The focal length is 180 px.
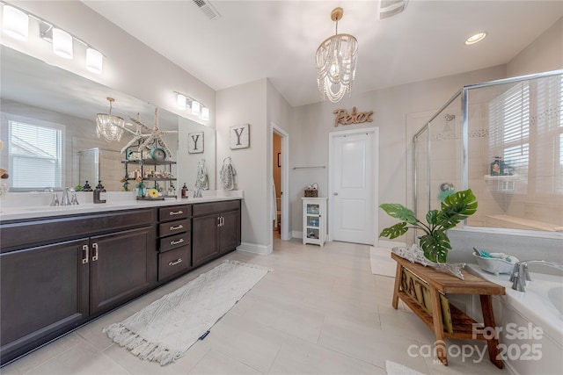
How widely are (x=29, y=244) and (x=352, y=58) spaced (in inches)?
109

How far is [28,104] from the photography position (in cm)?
140

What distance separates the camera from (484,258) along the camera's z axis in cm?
126

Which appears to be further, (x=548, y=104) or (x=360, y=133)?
(x=360, y=133)

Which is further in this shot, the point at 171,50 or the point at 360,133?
the point at 360,133

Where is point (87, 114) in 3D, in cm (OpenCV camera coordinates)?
(-186, -70, 170)

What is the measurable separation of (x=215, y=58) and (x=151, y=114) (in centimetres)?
111

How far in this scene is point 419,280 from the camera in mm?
1308

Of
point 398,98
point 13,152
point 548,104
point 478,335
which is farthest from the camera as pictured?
point 398,98

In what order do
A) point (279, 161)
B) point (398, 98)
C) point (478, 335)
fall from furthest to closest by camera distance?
point (279, 161) → point (398, 98) → point (478, 335)

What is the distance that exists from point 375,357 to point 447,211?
3.49ft

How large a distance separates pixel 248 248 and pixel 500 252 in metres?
2.75

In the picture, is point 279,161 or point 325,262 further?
point 279,161

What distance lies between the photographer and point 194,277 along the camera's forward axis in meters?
2.05

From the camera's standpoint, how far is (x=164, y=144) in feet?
7.84

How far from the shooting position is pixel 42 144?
4.79ft

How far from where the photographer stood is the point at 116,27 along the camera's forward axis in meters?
1.88

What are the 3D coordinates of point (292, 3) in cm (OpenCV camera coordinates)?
(10, -170, 164)

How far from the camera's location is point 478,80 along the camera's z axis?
8.63 feet

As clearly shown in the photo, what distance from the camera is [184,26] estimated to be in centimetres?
190

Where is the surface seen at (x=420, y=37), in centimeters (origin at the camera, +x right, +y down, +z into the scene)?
(161, -174, 204)

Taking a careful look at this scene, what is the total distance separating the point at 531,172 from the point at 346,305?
104 inches

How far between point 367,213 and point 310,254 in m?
1.36
